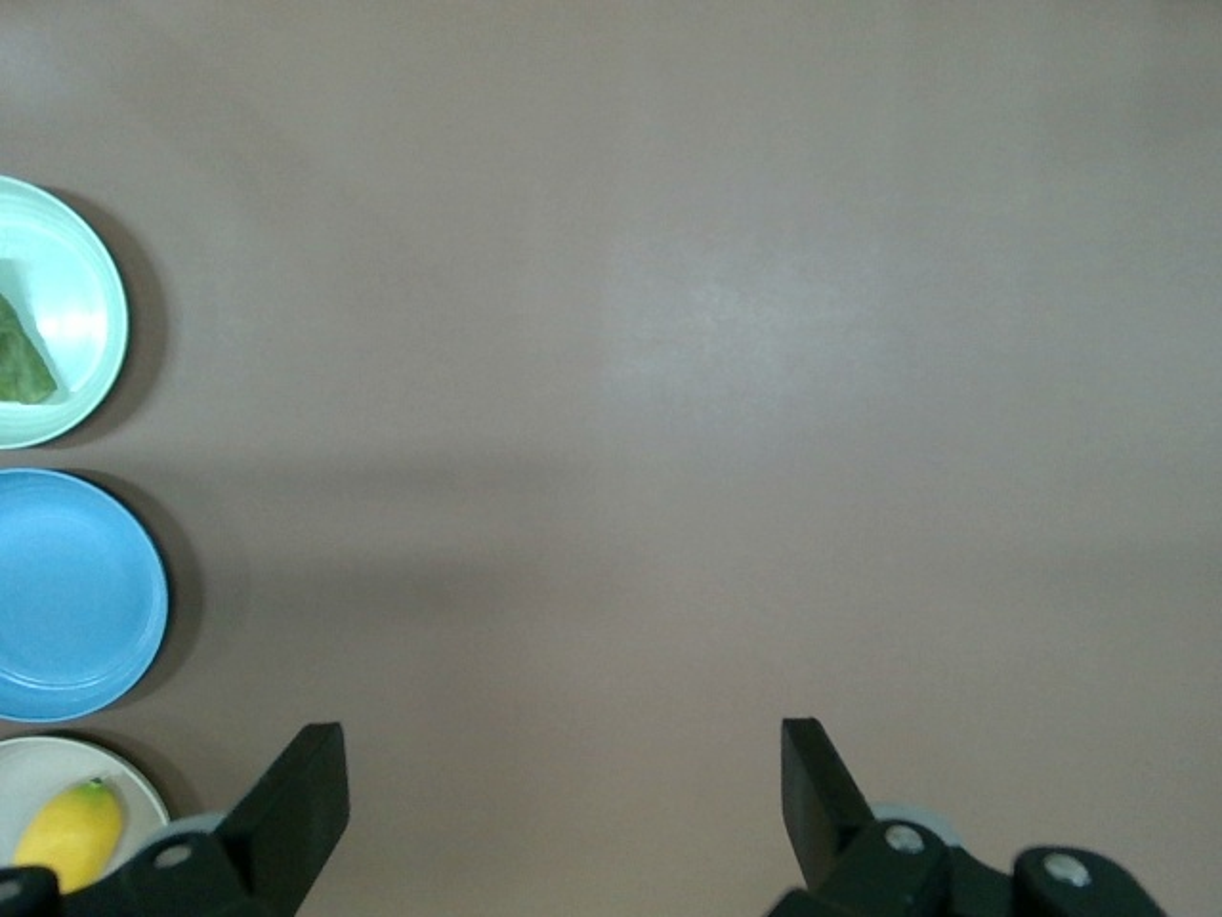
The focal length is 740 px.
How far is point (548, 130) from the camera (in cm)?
56.4
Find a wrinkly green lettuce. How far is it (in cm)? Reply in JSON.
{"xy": [27, 383], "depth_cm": 54.8}
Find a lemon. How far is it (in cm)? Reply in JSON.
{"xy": [73, 831], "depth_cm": 55.5}
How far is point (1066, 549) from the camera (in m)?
0.61
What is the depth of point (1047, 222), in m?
0.58
